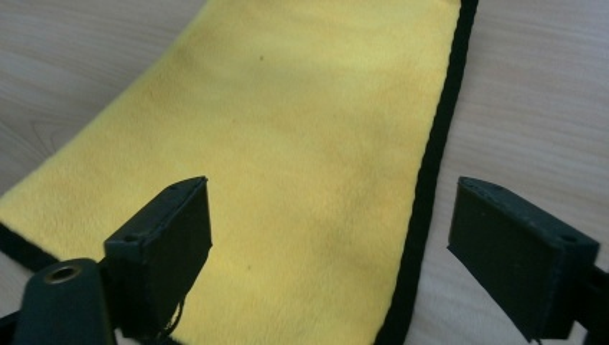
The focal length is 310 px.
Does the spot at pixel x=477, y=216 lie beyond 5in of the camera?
no

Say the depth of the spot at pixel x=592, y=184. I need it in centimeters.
15.5cm

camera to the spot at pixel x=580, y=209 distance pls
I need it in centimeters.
14.9cm

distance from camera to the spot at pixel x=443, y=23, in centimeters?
23.4cm

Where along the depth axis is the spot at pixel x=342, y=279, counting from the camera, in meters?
0.149m

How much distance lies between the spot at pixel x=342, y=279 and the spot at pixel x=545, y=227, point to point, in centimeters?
9.8cm

